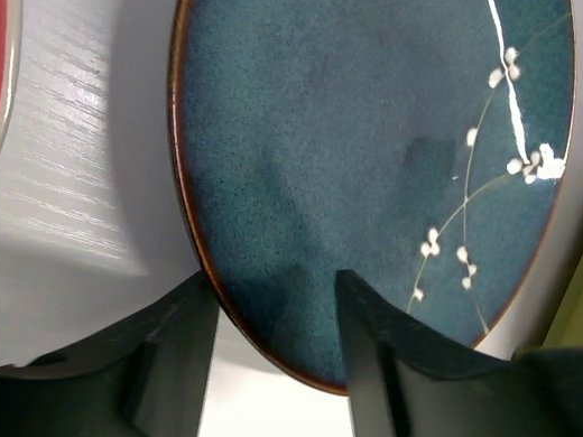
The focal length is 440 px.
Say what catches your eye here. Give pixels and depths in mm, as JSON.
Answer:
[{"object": "teal plate", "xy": [378, 145], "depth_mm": 178}]

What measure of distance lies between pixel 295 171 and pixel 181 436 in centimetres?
9.1

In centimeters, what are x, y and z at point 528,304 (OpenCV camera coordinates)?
(16.0, 5.8, 29.3)

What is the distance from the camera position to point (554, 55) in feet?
0.701

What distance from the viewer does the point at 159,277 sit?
5.44 inches

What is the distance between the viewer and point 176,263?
5.55 inches

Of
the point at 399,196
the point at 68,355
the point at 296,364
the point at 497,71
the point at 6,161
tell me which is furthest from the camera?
the point at 497,71

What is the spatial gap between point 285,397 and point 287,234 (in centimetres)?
7.1

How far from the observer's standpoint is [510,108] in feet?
0.711

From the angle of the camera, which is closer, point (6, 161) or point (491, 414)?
point (491, 414)

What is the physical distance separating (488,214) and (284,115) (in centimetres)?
12.7

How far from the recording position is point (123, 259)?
5.15 inches

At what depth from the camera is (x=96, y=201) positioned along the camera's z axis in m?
0.125

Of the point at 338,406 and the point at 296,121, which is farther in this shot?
the point at 338,406

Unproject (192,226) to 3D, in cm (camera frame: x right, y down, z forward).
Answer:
(-2.6, 0.2, 11.5)

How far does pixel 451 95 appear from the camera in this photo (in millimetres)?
199

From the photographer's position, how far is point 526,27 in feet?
0.676

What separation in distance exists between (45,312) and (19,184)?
3.6 cm
